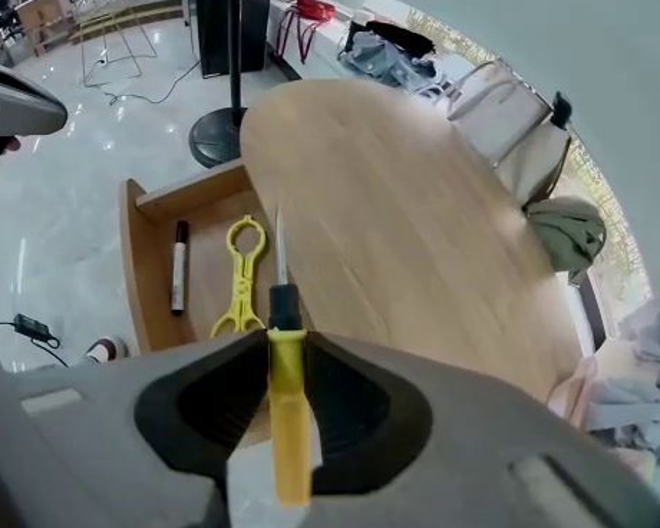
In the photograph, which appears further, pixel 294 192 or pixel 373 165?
pixel 373 165

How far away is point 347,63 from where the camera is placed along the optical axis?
1.871ft

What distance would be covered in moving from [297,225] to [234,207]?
0.163 metres

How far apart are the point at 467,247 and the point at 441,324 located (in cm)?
12.6

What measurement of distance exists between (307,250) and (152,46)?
7.189ft

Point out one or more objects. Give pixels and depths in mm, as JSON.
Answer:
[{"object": "open drawer", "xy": [132, 284], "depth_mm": 186}, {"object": "oval wooden tabletop", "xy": [409, 223], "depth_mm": 273}, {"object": "screwdriver", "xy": [289, 425], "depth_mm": 107}, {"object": "dark marker pen", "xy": [180, 269], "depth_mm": 267}]

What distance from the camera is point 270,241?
12.48 inches

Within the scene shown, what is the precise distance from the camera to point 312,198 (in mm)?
239

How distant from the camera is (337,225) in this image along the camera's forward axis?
0.238 m

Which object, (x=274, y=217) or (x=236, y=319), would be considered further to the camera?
(x=236, y=319)

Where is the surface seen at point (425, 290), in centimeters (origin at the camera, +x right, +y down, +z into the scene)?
(10.9, 3.2, 24.7)

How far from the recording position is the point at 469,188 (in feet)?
1.158

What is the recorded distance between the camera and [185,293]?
269 millimetres

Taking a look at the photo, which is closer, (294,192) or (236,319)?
(294,192)

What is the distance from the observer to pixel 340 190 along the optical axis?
256 mm

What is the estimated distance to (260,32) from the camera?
763 mm

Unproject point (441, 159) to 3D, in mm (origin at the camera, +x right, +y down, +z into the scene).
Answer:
(209, -180, 355)

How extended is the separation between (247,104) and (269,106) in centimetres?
87.2
